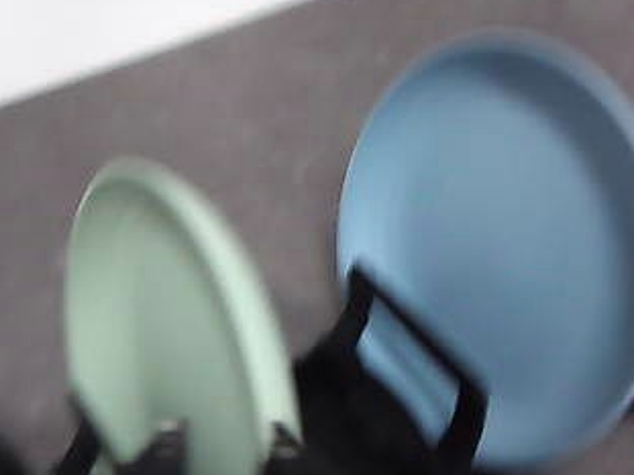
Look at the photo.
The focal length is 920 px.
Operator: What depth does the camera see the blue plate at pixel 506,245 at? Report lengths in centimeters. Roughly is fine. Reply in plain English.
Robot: The depth of the blue plate at pixel 506,245 is 47 cm.
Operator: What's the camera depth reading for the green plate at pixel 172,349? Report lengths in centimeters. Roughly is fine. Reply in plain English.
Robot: The depth of the green plate at pixel 172,349 is 42 cm.
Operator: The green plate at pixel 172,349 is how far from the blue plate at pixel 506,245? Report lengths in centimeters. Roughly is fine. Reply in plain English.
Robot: Measured point to point, the blue plate at pixel 506,245 and the green plate at pixel 172,349 are 17 cm apart.
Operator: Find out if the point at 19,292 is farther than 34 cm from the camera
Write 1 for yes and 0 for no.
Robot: 1
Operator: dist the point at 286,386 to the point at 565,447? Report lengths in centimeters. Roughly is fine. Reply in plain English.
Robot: The distance of the point at 286,386 from the point at 565,447 is about 16 cm.
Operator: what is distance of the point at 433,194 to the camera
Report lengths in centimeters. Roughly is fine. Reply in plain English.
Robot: Along the camera's viewing axis, the point at 433,194 is 50 cm out.
